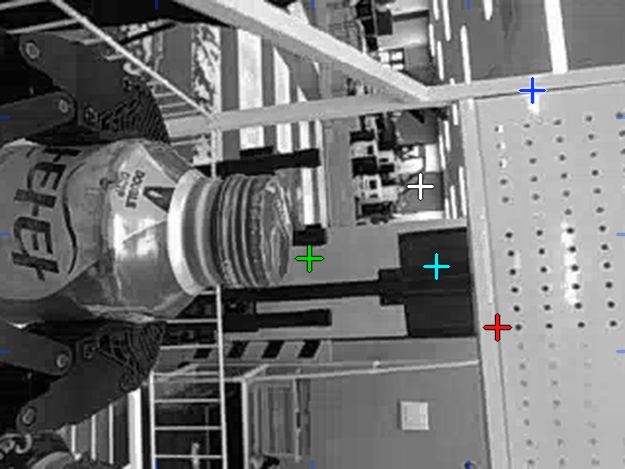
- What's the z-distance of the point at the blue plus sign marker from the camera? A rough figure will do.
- 0.4 metres.
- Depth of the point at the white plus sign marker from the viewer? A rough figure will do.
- 7.8 metres.
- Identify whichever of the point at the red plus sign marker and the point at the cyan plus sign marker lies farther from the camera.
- The point at the cyan plus sign marker.
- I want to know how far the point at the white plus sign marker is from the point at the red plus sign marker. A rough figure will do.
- 7.8 metres.
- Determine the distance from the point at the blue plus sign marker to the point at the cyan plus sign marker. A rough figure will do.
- 1.0 metres.
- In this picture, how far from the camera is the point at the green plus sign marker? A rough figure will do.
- 2.1 metres.
